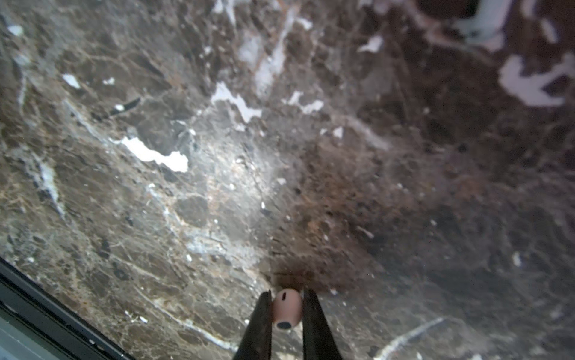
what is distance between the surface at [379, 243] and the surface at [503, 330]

Around 69 mm.

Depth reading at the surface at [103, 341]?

Around 144 mm.

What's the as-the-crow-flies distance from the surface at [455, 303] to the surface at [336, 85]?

Around 102 mm.

